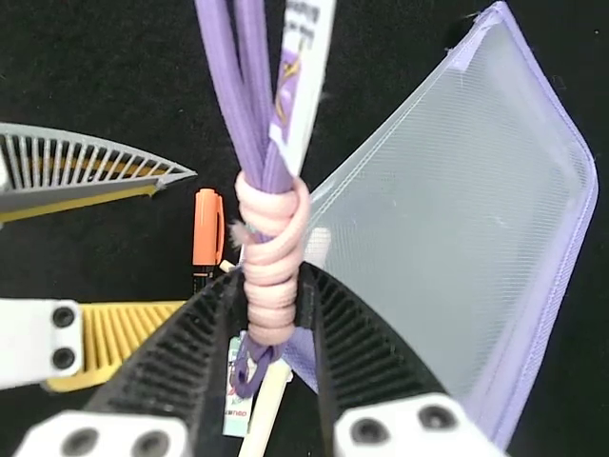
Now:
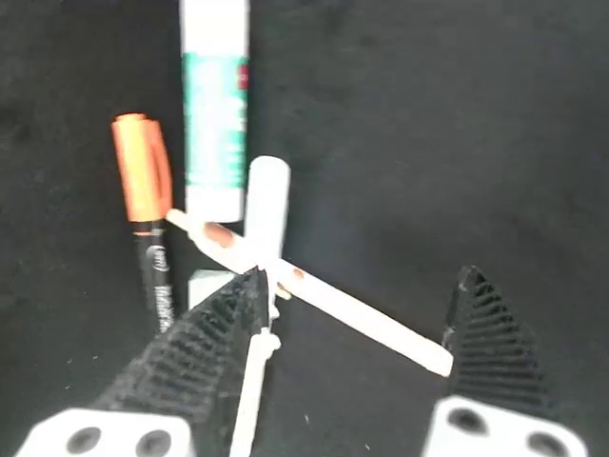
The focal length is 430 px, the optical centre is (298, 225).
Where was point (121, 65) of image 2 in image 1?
[202, 158]
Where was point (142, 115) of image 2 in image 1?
[213, 190]
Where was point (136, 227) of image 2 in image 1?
[197, 270]
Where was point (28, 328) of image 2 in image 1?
hidden
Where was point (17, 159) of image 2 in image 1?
[111, 214]
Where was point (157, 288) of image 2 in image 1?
hidden
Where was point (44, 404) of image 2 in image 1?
hidden
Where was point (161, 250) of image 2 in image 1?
hidden
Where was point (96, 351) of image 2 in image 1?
hidden
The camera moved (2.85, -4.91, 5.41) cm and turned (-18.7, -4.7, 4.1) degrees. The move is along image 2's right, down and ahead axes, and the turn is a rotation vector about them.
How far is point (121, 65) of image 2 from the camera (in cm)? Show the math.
Match in image 1: (202, 158)
Lens distortion: small
Without the rotation = (202, 158) rotated by (18.7, 4.7, -4.1) degrees = (220, 10)
Disparity in x = 220 - 121 = 99 px
Pixels from centre = 220 - 298 = -78 px
Depth = (focal length × move right - pixels from centre × move ahead) / disparity = (430 × 2.85 - (-78) × 5.41) / 99 = (1225.5 - (-421.98)) / 99 = 1647.48 / 99 = 16.6 cm
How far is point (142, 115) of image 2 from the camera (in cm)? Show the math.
Match in image 1: (213, 190)
Lens distortion: small
Without the rotation = (213, 190) rotated by (18.7, 4.7, -4.1) degrees = (236, 47)
Disparity in x = 236 - 142 = 94 px
Pixels from centre = 236 - 298 = -62 px
Depth = (focal length × move right - pixels from centre × move ahead) / disparity = (430 × 2.85 - (-62) × 5.41) / 94 = (1225.5 - (-335.42)) / 94 = 1560.92 / 94 = 16.6 cm
